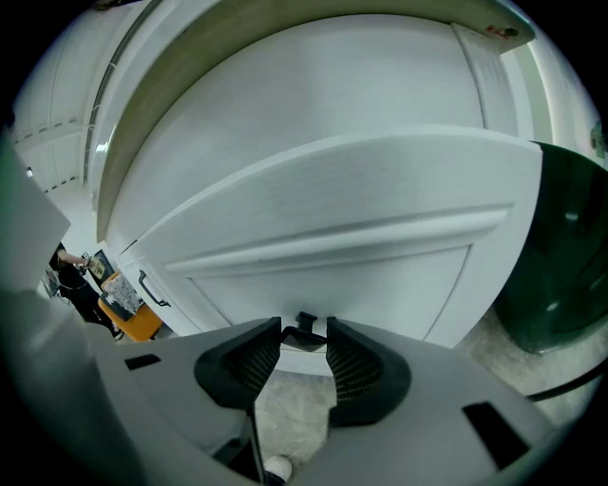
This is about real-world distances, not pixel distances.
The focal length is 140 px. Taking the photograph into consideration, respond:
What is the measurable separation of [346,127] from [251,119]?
59mm

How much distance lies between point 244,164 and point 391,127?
94mm

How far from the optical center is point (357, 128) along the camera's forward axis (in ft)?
0.207

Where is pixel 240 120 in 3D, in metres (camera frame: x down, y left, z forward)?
(-0.083, 0.040, 0.070)

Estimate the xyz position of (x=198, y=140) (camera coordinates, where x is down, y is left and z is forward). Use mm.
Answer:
(-83, 81, 80)

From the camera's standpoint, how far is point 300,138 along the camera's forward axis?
0.236ft

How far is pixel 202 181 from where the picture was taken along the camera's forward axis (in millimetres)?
98

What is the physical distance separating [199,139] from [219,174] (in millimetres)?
35

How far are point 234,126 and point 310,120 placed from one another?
0.051 meters

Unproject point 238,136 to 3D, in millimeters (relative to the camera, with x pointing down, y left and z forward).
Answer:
(-74, 42, 76)

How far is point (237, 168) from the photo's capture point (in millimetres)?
88

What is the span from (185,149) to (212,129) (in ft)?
0.111

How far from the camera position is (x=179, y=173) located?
9.7cm

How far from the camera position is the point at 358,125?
0.062m

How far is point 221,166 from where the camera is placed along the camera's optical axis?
0.291 feet

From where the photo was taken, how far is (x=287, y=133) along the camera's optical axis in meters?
0.072

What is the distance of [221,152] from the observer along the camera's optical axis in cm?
8.3

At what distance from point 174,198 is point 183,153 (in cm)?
4.9
